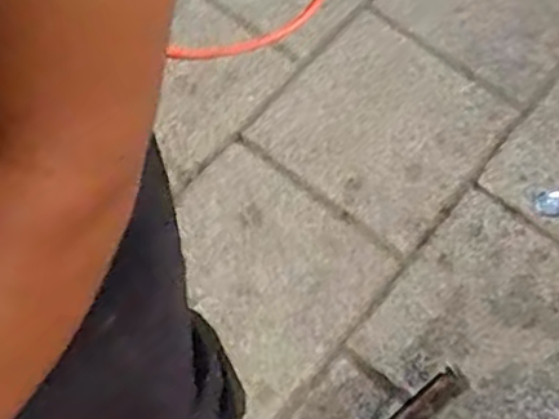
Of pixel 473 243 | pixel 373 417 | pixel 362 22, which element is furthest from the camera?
pixel 362 22

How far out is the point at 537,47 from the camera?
934mm

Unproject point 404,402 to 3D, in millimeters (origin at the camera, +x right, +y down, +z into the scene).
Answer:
(129, 198, 798)

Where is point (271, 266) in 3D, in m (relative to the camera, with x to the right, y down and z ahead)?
(-0.008, 0.063, 0.866)

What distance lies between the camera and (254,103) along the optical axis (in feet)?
3.040

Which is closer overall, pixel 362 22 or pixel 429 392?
pixel 429 392

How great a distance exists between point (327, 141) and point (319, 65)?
101mm

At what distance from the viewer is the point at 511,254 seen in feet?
2.826

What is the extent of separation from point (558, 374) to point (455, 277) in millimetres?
147

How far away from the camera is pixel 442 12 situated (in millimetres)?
1003

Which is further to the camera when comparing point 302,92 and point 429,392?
point 302,92

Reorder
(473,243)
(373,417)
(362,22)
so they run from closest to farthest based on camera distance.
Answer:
(373,417) < (473,243) < (362,22)

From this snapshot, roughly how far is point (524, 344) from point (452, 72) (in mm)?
336

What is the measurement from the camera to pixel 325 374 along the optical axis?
81.0 centimetres

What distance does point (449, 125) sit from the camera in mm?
921

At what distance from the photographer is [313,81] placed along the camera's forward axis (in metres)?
0.956

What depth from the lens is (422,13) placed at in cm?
100.7

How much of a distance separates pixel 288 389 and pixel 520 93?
0.449 metres

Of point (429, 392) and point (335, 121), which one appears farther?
point (335, 121)

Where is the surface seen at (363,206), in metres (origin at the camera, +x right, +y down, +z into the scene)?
(0.097, -0.003, 0.886)

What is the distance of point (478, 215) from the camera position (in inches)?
34.67

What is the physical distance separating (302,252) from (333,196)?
0.253ft

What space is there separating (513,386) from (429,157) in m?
0.275
